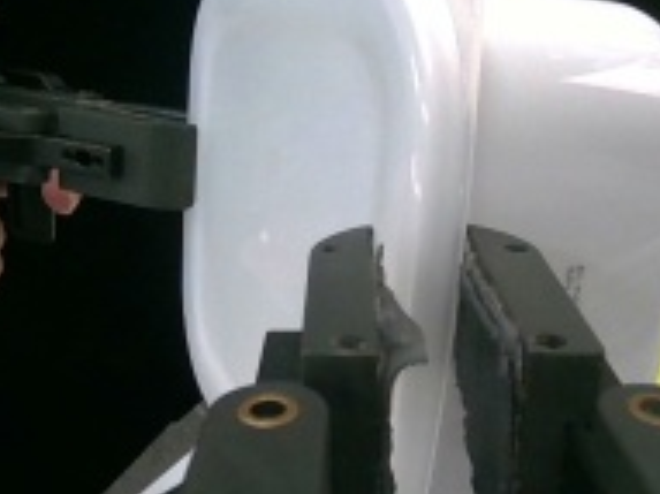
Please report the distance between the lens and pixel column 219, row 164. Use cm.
20.0 cm

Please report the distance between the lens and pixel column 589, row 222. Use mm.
157 mm

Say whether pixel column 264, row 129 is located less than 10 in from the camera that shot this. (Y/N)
Y

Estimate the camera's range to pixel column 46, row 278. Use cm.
122.6 cm

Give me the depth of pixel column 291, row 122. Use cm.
17.3 cm

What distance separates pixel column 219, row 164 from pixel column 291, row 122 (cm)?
3.5 cm

